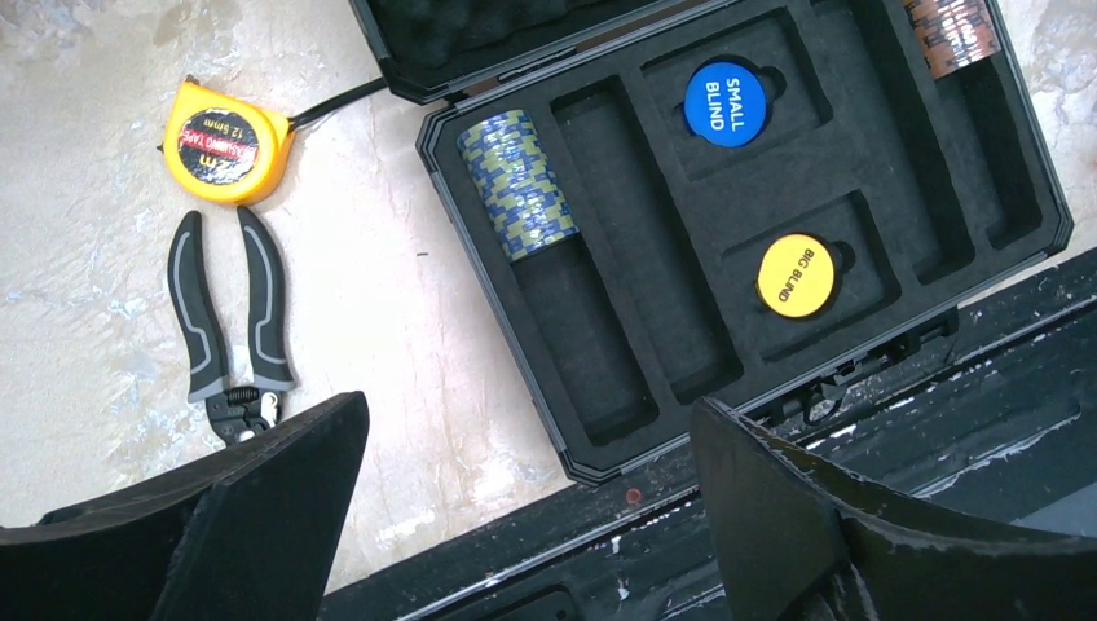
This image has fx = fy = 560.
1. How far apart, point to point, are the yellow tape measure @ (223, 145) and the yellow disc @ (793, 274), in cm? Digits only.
32.3
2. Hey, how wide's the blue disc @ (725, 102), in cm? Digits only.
5.0
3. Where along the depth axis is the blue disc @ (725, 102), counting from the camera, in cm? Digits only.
31.4
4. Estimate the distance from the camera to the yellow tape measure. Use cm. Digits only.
29.3
